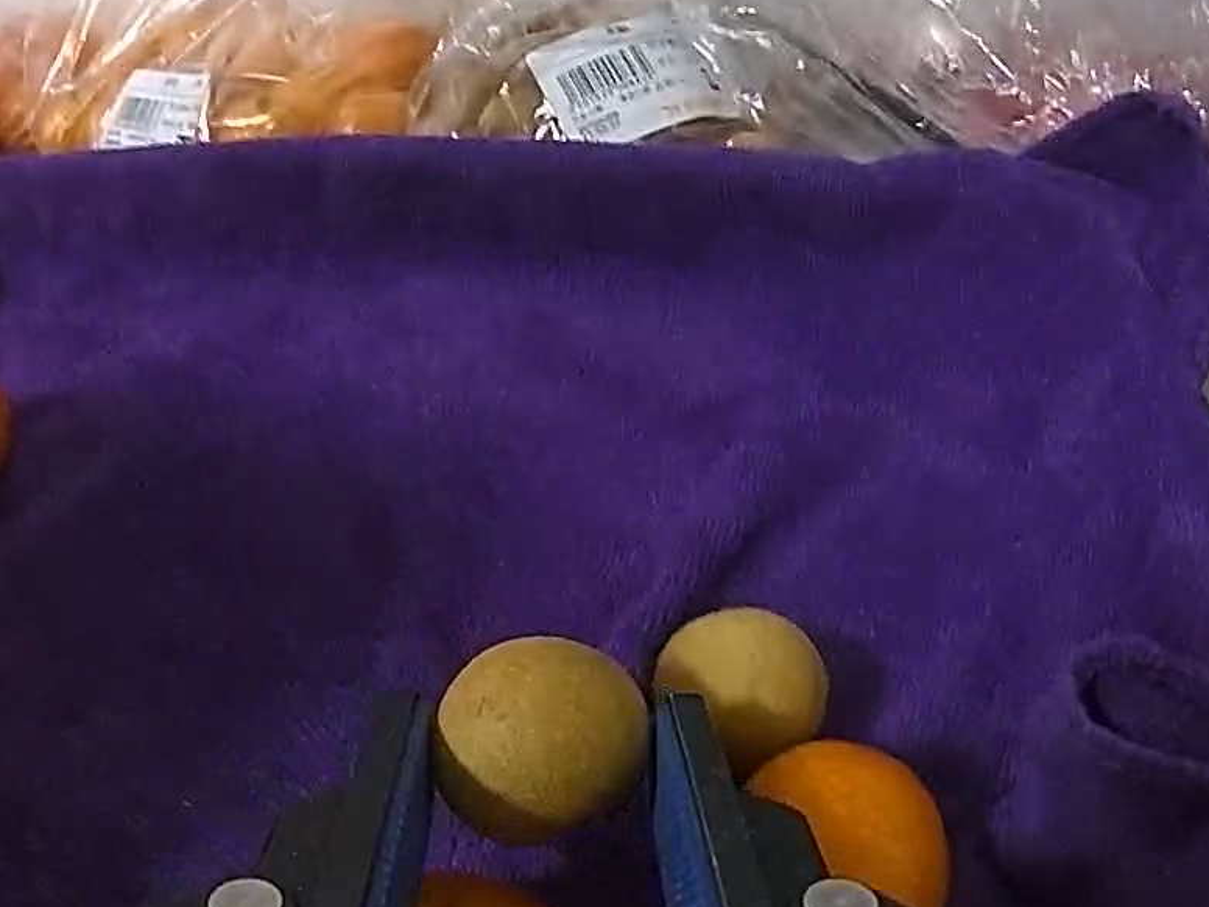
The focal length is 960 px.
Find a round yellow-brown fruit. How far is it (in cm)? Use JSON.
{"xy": [542, 753], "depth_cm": 10.8}
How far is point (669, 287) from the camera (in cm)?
21.2
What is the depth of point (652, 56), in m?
0.234
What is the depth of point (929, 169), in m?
0.187
